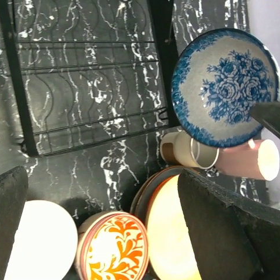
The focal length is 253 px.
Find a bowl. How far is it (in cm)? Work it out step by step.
Pixel: (225, 87)
Edges: (192, 137), (255, 37)
Size in the image = √((255 − 192)² + (137 − 37)²) = 118 px
Actual size ≈ 11.5 cm
Depth = focal length × actual size ÷ size in the image = 253 × 11.5 ÷ 118 = 24.7 cm
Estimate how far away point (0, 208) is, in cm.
11.1
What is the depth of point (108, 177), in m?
0.436
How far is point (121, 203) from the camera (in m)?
0.448
